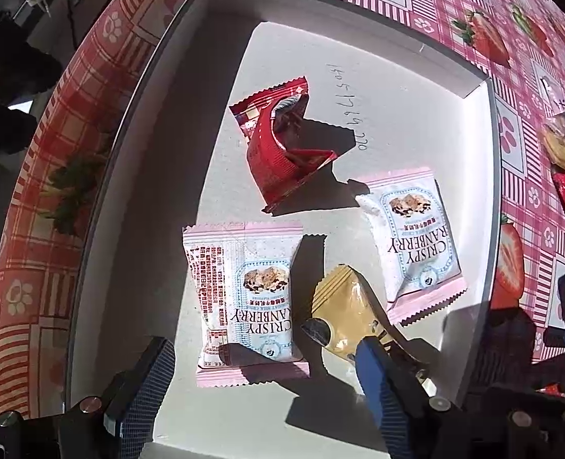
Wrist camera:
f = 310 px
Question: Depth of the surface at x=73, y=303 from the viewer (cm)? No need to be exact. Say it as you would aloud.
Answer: Eleven centimetres.

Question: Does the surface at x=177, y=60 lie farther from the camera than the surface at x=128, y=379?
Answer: Yes.

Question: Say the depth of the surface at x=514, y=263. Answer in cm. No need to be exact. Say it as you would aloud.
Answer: Nineteen centimetres.

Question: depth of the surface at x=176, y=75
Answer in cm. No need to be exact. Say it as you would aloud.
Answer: Seventeen centimetres.

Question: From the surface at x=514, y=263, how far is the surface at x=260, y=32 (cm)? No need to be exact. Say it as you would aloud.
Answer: Twenty-five centimetres.

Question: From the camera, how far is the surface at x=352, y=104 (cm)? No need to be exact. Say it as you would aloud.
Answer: Eighteen centimetres.

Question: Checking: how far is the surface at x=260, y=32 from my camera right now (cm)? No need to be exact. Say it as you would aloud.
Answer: Eighteen centimetres.

